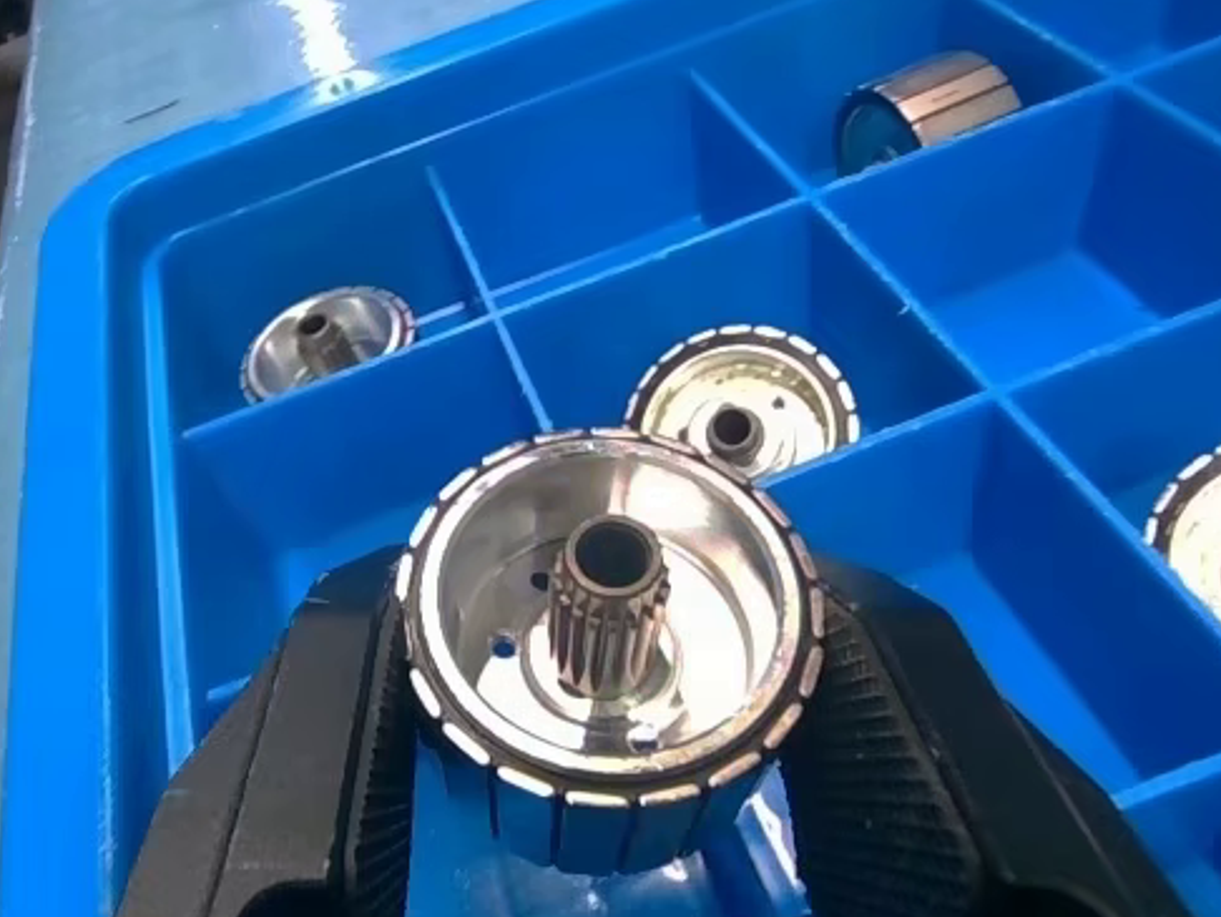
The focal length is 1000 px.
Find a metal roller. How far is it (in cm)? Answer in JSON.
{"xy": [604, 616], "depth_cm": 7.9}
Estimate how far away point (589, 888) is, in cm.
13.4
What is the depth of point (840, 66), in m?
0.196
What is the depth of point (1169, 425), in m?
0.144
